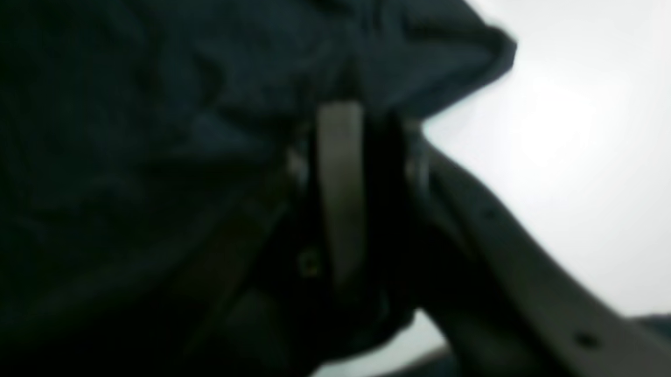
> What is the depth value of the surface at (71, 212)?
15.4 centimetres
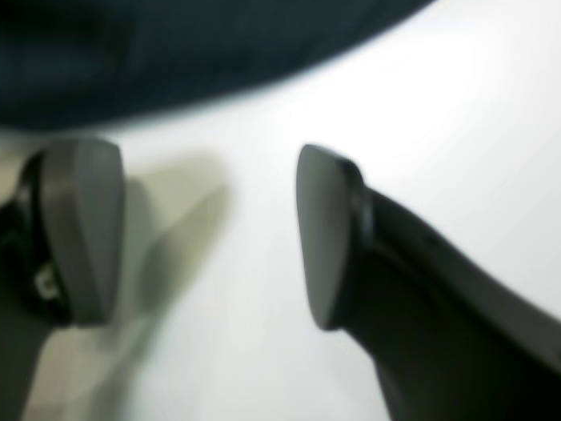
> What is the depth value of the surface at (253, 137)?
13.1 centimetres
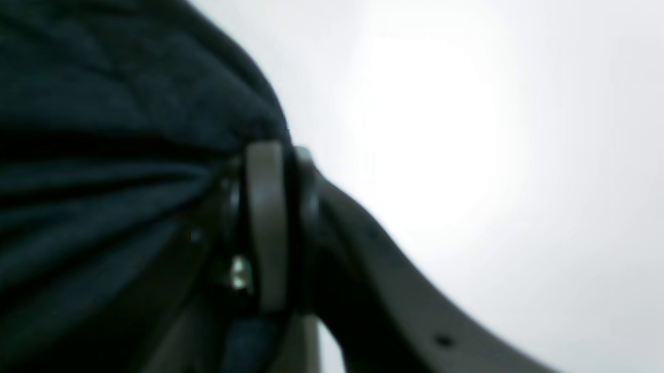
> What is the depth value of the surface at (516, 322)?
11.3 centimetres
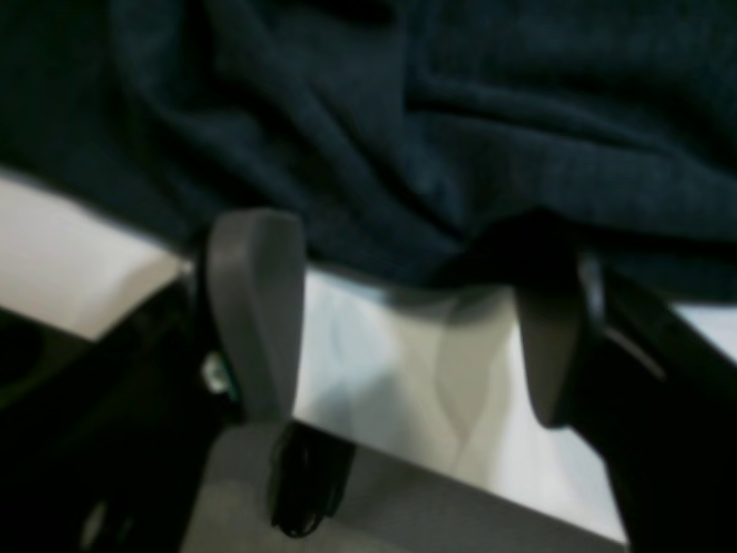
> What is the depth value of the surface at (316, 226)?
11.6 centimetres
